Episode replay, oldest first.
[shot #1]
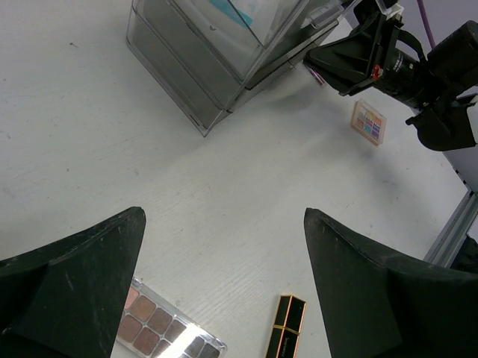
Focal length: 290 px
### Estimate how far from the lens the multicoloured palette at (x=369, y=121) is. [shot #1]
56.6 cm.

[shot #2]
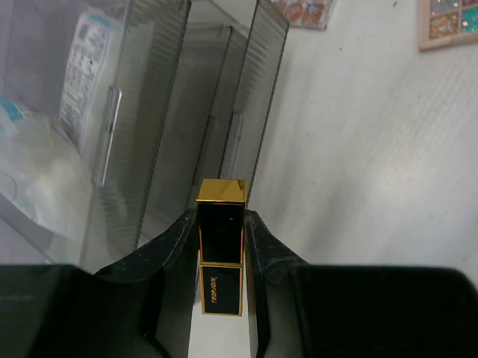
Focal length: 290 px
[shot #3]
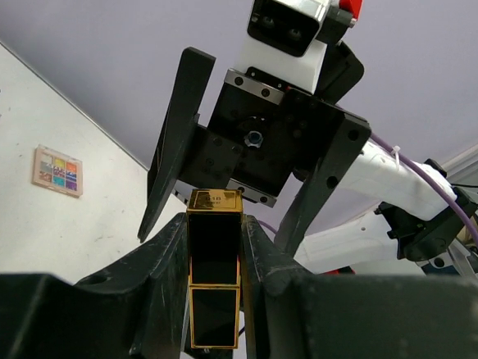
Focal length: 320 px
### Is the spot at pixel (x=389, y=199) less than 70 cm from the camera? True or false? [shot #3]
True.

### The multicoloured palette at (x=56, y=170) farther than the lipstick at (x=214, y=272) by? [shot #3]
34.3 cm.

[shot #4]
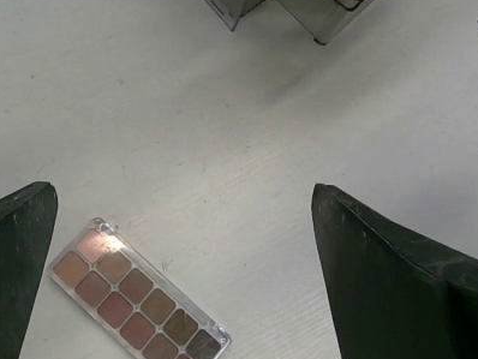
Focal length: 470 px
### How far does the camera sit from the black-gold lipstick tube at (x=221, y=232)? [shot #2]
13.9 cm.

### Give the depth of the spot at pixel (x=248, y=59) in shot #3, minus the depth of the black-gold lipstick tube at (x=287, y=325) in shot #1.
-10.1 cm.

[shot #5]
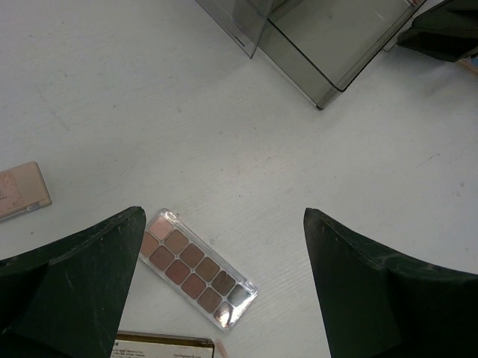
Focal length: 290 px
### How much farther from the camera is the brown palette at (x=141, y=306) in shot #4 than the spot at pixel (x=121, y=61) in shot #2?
11.8 cm.

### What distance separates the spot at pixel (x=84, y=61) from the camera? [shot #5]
32.4 cm.

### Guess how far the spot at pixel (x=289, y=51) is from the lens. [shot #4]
41.3 cm.

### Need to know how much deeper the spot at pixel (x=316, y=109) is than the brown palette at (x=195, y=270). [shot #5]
7.0 cm.

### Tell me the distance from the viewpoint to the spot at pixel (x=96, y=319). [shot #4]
32.3 cm.

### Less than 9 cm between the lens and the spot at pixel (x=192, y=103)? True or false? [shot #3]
False.

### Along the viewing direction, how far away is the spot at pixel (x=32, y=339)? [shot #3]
3.4 cm.

